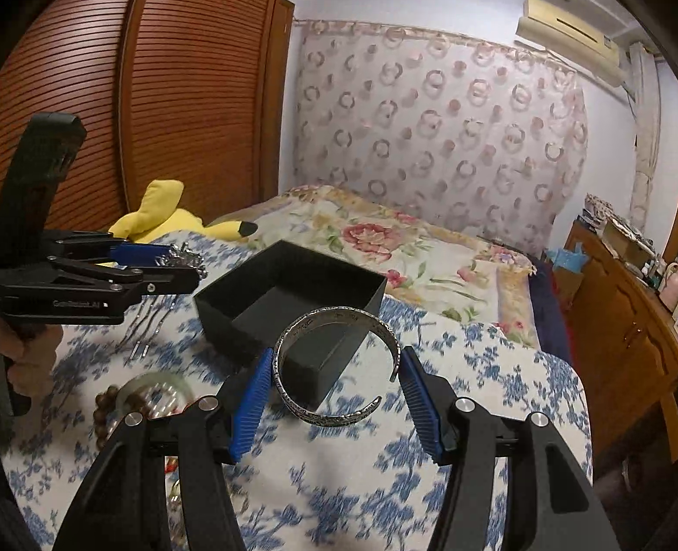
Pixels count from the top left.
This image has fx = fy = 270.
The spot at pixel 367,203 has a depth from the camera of 1.40 m.
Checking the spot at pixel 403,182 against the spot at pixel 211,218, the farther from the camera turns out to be the spot at pixel 403,182.
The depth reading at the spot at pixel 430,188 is 1.87 m.
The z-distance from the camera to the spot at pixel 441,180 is 1.80 m.
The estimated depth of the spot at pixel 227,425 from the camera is 0.07 m.
